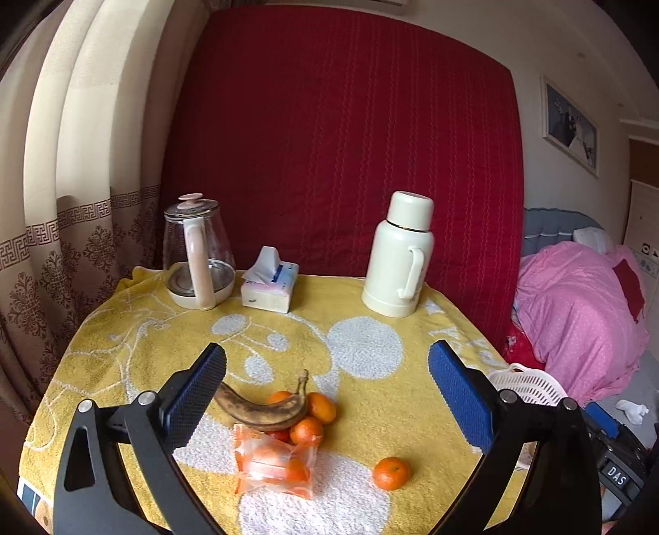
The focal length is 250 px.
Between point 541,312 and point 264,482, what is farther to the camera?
point 541,312

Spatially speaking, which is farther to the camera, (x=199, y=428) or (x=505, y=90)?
(x=505, y=90)

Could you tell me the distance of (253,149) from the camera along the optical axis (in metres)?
0.898

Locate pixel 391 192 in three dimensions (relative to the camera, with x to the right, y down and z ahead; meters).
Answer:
(0.260, -0.319, 0.967)

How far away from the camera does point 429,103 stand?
897mm

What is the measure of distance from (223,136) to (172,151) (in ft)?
0.833

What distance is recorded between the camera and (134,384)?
0.820 feet

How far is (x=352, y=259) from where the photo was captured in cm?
100.4

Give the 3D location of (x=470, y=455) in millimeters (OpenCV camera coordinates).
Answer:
(184, 235, 220)

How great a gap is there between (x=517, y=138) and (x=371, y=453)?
153.6 cm

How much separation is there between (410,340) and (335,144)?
80.6cm

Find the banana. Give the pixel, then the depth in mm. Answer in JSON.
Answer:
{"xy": [264, 408], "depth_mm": 231}

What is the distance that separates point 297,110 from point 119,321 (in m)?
0.949

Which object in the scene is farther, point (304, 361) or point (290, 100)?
point (290, 100)

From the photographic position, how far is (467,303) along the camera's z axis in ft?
3.412

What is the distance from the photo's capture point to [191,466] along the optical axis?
18.2 cm

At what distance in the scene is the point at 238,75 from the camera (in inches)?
32.02

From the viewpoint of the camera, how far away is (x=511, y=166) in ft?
3.152
